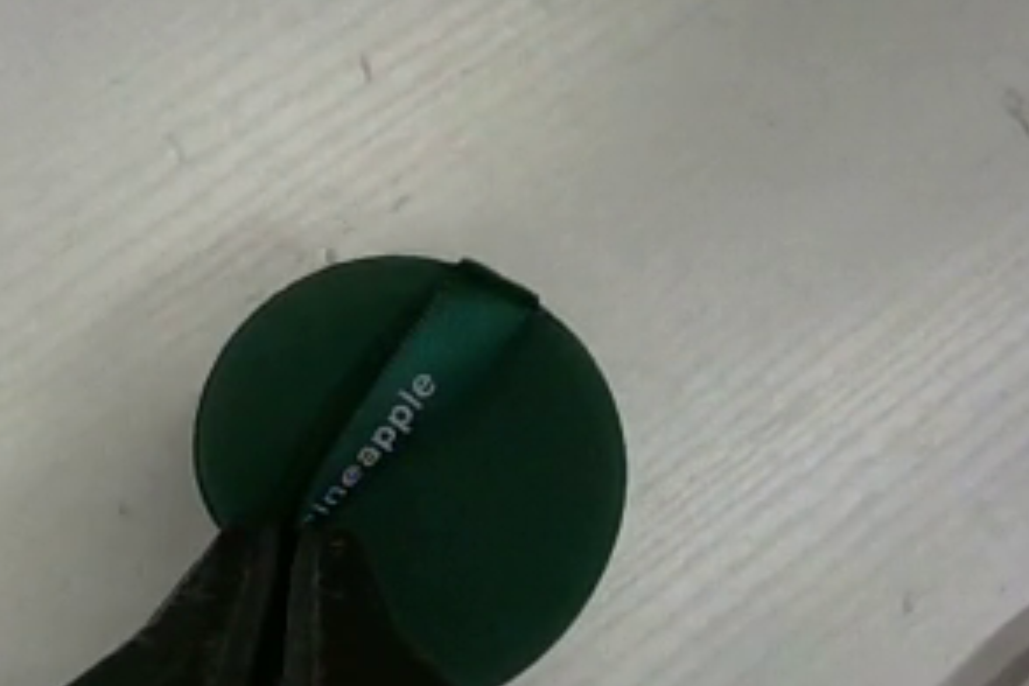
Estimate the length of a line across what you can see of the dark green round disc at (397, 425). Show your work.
True size ≈ 4.8 cm
Edge pixels: (246, 320), (603, 567)
Size in the image = √((603 - 246)² + (567 - 320)²) = 434 px
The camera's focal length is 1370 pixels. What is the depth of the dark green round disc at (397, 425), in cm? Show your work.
Depth = focal length · true size / size in the image = 1370 · 4.8 / 434 = 15.2 cm
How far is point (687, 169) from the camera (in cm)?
19.0
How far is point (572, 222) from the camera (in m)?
0.19
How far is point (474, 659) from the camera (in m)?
0.15
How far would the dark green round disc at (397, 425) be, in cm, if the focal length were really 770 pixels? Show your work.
Depth = focal length · true size / size in the image = 770 · 4.8 / 434 = 8.5 cm
